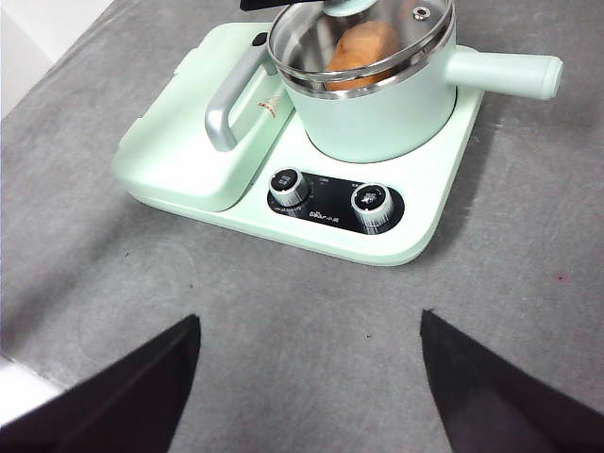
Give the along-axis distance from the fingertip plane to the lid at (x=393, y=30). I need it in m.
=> 0.290 meters
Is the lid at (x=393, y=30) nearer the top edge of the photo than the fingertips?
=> Yes
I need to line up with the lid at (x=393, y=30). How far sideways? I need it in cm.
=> Right: 7.0 centimeters
